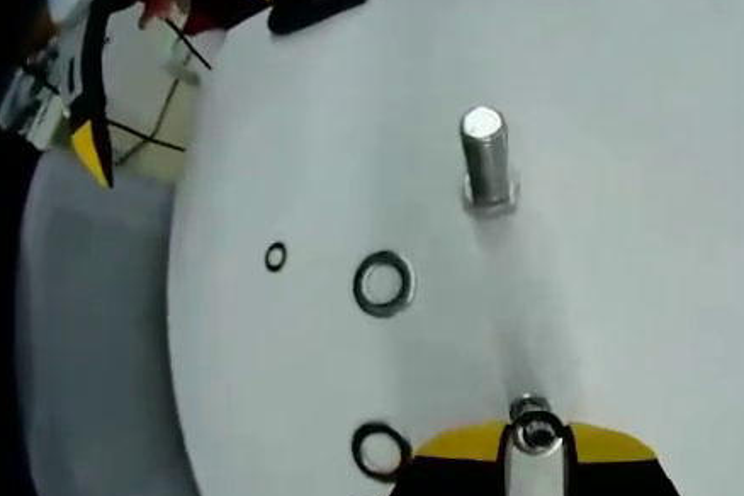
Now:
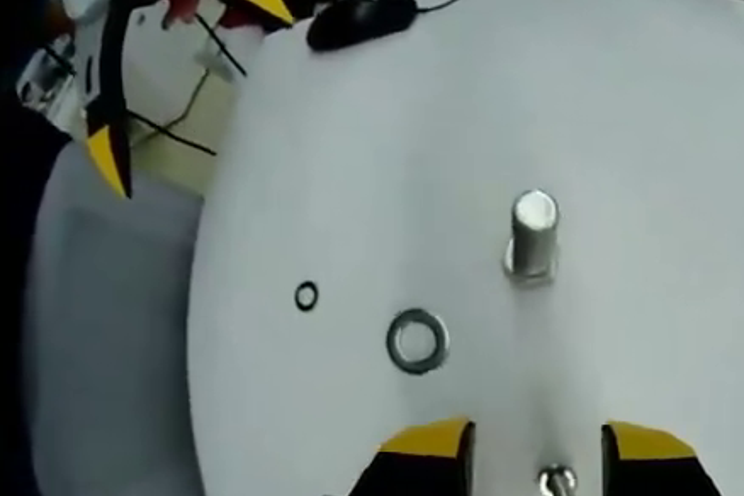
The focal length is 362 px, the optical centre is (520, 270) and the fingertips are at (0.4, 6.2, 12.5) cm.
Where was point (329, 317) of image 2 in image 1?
[298, 275]
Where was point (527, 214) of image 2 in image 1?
[474, 127]
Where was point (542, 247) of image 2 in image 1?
[497, 168]
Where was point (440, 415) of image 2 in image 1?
[414, 361]
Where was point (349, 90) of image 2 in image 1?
[309, 66]
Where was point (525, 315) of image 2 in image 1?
[489, 244]
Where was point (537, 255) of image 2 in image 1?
[494, 179]
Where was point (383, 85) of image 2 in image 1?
[342, 55]
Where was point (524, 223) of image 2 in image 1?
[471, 136]
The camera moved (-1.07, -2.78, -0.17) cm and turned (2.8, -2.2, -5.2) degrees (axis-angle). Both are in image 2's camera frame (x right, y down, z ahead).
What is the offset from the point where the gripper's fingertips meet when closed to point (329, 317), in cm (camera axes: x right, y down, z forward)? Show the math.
In image 1: (298, 275)
Lens distortion: too large to triangulate
Depth ≈ 18.5 cm
Right of the camera ≈ -11.0 cm
Down from the camera ≈ 2.7 cm
Offset = (right, down, depth) - fingertips = (-11.0, 2.7, 18.5) - (0.4, 6.2, 12.5) = (-11.4, -3.5, 6.0) cm
Between the fingers? no
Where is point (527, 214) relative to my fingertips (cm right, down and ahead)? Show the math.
In image 1: (474, 127)
Lens distortion: too large to triangulate
Depth ≈ 13.3 cm
Right of the camera = (x - centre x) * depth / focal length = (527 - 520) * 13.3 / 362 = 0.3 cm
Down from the camera = (y - centre y) * depth / focal length = (214 - 270) * 13.3 / 362 = -2.1 cm
Offset = (right, down, depth) - fingertips = (0.3, -2.1, 13.3) - (0.4, 6.2, 12.5) = (-0.1, -8.3, 0.8) cm
Between the fingers? no
